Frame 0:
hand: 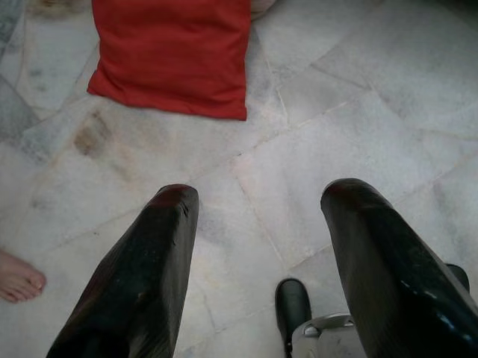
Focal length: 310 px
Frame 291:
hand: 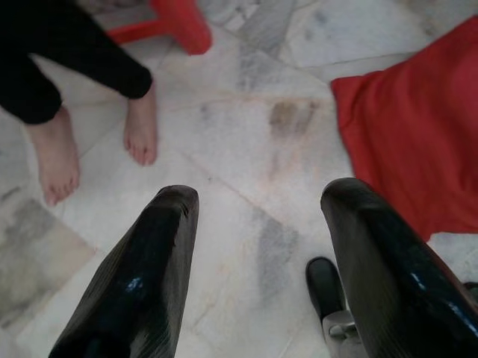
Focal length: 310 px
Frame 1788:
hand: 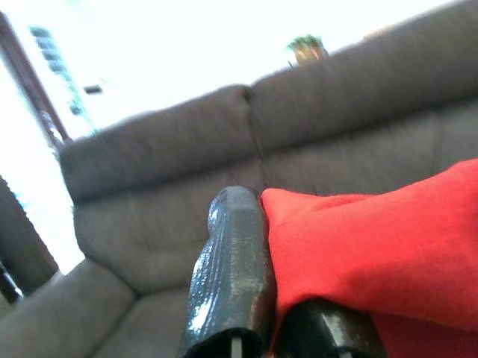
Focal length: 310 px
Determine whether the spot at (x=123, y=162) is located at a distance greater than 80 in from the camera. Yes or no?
no
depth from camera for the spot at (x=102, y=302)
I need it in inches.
32.8 in or so.
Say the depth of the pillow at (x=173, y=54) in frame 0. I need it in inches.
The camera is 24.3 in from the pillow at (x=173, y=54) in frame 0.
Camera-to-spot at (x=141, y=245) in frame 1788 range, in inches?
Depth: 34.6 in.
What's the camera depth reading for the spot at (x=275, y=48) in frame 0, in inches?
The spot at (x=275, y=48) in frame 0 sits about 28.5 in away.
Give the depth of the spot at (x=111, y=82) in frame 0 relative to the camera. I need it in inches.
The camera is 28.3 in from the spot at (x=111, y=82) in frame 0.
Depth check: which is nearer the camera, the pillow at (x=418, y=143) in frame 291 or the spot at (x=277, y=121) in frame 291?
The pillow at (x=418, y=143) in frame 291 is closer.
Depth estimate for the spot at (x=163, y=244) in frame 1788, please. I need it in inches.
I'd estimate 33.8 in.
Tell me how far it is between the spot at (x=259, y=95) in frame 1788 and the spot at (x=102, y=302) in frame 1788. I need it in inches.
Roughly 27.9 in in a straight line.
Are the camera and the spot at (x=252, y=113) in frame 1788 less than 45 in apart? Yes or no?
yes
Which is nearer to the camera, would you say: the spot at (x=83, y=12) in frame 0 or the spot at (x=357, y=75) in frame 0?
That's the spot at (x=357, y=75) in frame 0.
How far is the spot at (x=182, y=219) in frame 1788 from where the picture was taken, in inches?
33.3 in or so.
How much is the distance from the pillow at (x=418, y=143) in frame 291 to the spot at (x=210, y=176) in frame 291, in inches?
Somewhere around 16.8 in.
